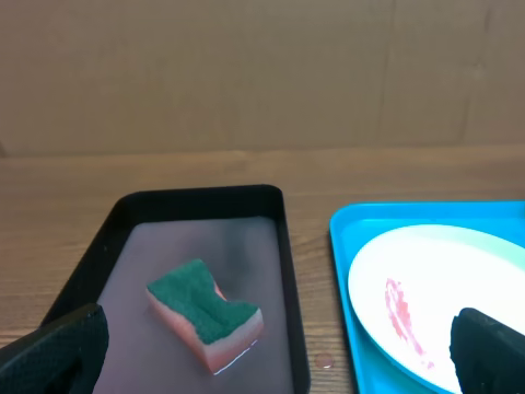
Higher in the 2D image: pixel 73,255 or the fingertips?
Pixel 73,255.

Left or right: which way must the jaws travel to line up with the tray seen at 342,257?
Right.

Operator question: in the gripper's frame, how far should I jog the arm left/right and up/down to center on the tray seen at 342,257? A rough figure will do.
Right by 6cm and down by 14cm.

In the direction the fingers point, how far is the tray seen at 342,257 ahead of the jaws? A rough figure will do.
23cm.

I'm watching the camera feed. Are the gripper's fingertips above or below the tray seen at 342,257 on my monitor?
Below.

